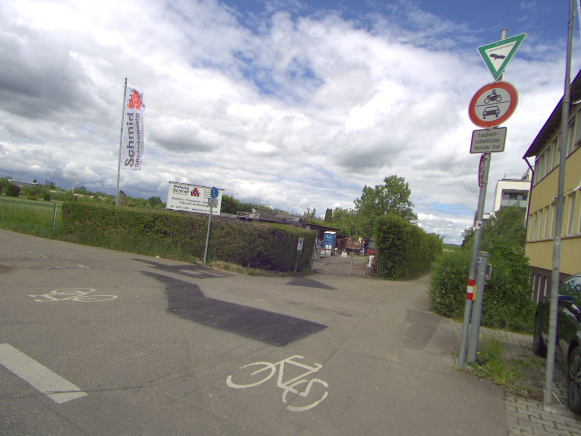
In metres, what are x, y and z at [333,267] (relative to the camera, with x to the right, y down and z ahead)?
(3.15, 3.49, 26.37)

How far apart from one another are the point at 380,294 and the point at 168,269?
706 cm

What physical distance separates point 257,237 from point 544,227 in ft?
50.2

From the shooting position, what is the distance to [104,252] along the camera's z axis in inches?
549

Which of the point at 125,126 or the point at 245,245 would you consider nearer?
the point at 245,245

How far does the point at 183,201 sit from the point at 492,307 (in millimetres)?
13736

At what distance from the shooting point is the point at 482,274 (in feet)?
16.4

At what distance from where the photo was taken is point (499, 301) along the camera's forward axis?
8.69 m

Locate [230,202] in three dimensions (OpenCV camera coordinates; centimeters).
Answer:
(-456, -107, 2664)

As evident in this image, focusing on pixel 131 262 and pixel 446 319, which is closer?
pixel 446 319

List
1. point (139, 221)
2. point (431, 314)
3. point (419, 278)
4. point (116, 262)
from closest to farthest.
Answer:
1. point (431, 314)
2. point (116, 262)
3. point (139, 221)
4. point (419, 278)

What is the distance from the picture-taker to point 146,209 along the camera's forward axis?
17.6m

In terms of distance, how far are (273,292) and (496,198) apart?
60663mm

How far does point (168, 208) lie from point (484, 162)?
15.2 meters

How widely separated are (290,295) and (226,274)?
11.3 feet

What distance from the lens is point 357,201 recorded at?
187 feet

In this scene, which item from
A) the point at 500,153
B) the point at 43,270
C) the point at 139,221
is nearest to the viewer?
the point at 500,153

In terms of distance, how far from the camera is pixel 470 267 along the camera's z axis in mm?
9030

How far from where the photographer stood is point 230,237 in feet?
44.6

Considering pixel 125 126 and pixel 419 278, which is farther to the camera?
pixel 419 278

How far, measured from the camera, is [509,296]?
863 centimetres

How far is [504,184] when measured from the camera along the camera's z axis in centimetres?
5673

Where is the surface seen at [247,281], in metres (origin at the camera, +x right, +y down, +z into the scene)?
(-1.33, 1.88, 10.95)
